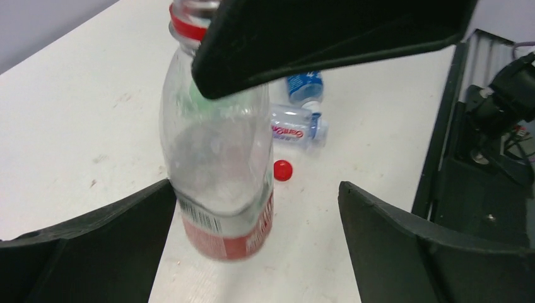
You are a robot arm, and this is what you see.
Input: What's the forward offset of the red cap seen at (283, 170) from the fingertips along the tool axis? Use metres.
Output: 0.160 metres
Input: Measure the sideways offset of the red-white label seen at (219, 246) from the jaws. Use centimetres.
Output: 2.1 centimetres left
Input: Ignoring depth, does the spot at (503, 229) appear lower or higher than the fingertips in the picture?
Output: Lower
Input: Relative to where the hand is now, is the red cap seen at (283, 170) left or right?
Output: Right
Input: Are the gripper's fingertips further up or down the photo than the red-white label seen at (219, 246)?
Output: Up
